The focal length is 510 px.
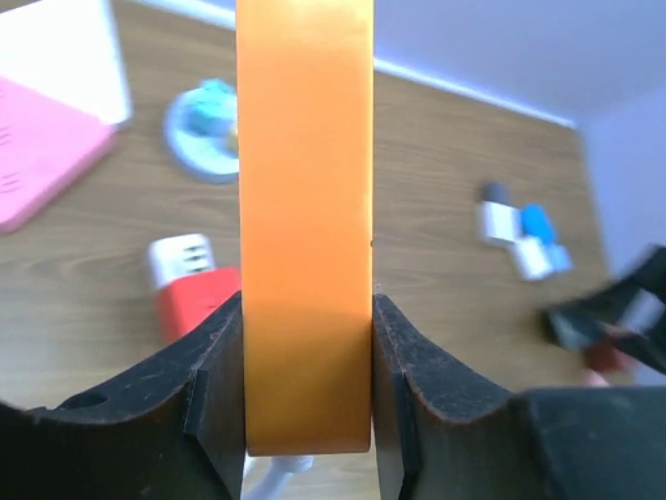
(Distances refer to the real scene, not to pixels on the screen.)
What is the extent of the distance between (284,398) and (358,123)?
6.5 centimetres

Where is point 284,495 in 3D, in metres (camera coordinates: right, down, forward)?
(-0.048, 0.242, 0.503)

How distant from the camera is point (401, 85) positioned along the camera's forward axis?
74.6 cm

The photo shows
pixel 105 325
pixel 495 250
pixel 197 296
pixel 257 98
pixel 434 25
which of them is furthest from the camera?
pixel 495 250

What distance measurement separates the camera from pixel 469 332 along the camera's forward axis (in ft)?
2.248

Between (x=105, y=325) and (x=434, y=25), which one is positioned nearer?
(x=105, y=325)

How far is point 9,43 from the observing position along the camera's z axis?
1.452 ft

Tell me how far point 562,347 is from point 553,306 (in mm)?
64

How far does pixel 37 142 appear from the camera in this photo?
17.05 inches

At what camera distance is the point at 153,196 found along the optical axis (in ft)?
1.687

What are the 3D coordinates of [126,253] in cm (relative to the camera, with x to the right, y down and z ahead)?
(-19.8, 0.4, 48.7)

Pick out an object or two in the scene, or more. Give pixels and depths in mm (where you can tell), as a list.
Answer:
- white cord (260, 487)
- strip (304, 184): 113 mm

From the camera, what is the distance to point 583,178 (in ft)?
3.061

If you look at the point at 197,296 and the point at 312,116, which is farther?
the point at 197,296

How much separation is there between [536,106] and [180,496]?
962mm

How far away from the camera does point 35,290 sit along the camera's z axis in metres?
0.440

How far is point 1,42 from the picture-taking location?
44.0cm

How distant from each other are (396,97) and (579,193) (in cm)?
41.0
